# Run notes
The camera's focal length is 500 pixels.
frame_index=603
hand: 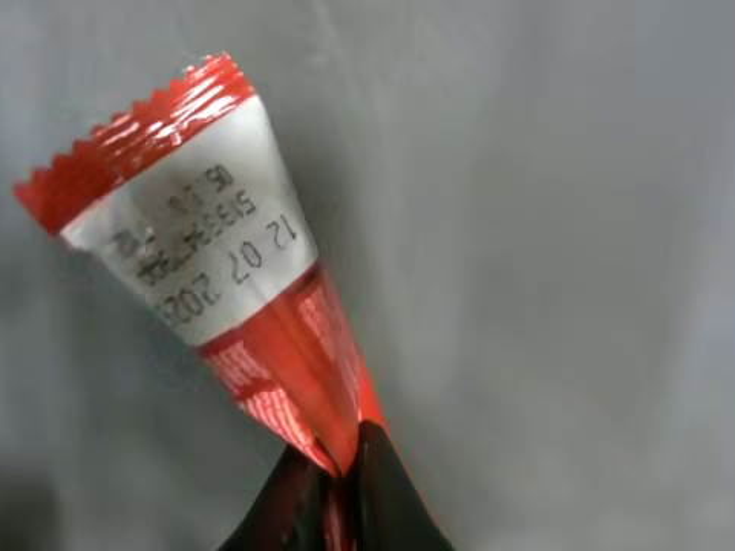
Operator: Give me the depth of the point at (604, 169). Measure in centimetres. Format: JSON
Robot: {"estimate_cm": 11.2}
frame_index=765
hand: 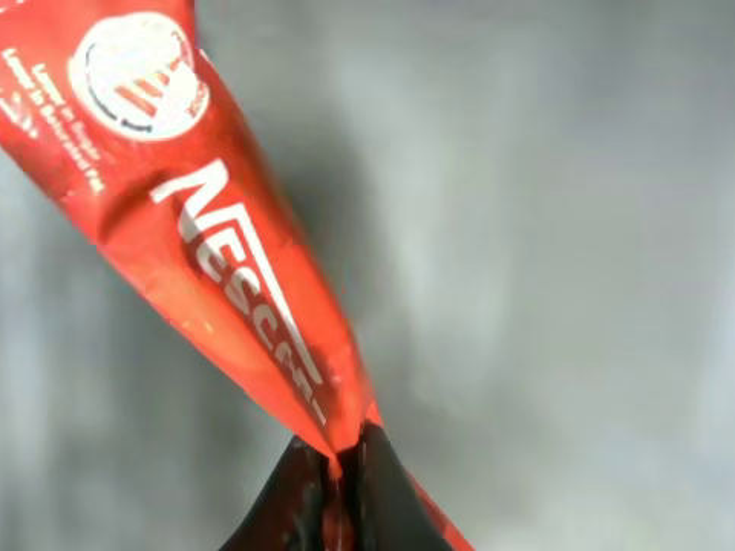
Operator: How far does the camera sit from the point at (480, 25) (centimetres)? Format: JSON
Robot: {"estimate_cm": 11.0}
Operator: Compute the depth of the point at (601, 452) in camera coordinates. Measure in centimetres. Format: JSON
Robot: {"estimate_cm": 14.7}
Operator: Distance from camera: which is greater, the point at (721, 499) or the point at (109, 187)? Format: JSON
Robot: {"estimate": "point at (721, 499)"}
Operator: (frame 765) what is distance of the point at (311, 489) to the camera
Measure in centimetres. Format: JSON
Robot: {"estimate_cm": 6.9}
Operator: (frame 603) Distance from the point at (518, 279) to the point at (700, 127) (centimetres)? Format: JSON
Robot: {"estimate_cm": 5.4}
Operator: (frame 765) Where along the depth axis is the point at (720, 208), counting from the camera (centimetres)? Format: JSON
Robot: {"estimate_cm": 13.5}
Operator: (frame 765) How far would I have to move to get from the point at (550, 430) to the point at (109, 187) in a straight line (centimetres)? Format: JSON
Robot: {"estimate_cm": 12.6}
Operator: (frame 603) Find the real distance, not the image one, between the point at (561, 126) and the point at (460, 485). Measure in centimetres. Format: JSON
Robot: {"estimate_cm": 8.7}
